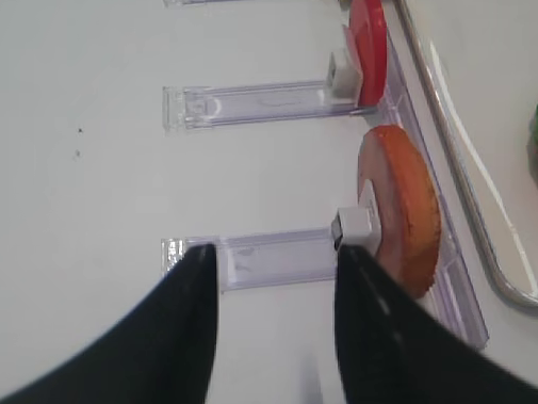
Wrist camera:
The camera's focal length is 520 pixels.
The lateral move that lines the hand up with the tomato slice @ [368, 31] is 0.064 m right.
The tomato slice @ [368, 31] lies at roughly 0.343 m from the camera.
